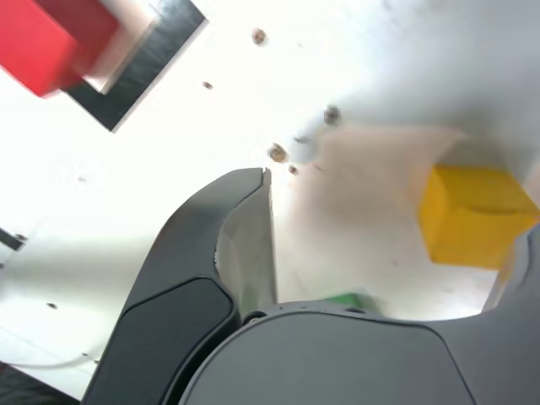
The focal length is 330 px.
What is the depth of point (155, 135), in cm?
20.6
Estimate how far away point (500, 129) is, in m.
0.17
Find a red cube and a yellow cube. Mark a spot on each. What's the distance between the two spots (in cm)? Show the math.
Red cube: pixel (46, 38), depth: about 13.8 cm
Yellow cube: pixel (472, 215), depth: about 15.6 cm
Difference across the image: about 20.6 cm
Depth difference = 15.6 - 13.8 = 1.8 cm
Straight-line distance = sqrt(difference across the image^2 + depth difference^2) = sqrt(20.6^2 + 1.8^2) = 20.7 cm
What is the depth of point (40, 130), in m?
0.22
